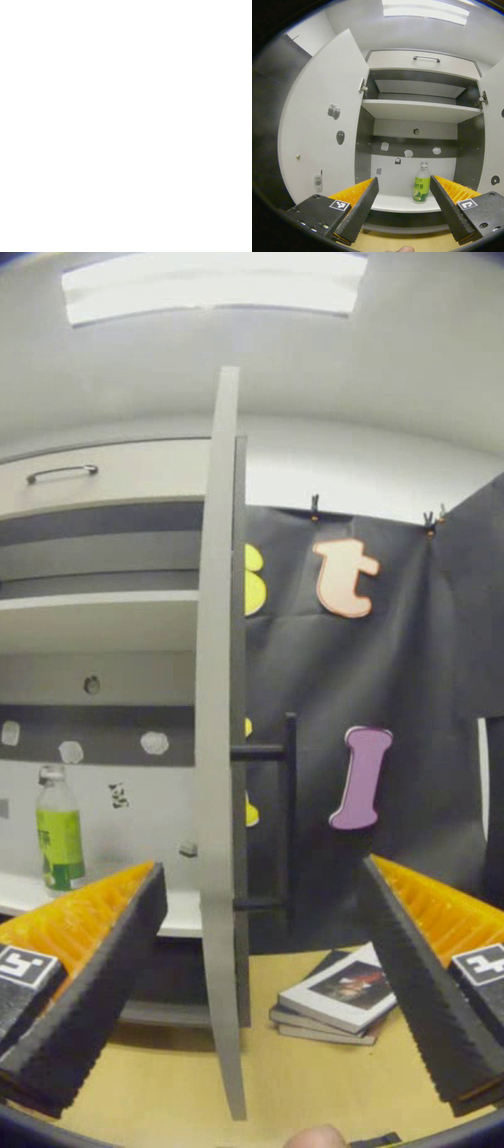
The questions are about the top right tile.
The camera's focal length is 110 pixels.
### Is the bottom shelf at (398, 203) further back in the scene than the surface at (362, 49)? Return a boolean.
false

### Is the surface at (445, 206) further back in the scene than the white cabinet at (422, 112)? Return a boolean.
false

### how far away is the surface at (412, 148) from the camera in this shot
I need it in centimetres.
54.5cm

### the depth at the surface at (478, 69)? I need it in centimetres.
29.8cm

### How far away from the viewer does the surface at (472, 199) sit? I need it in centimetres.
4.8cm

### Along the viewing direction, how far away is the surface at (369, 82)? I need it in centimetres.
45.2cm

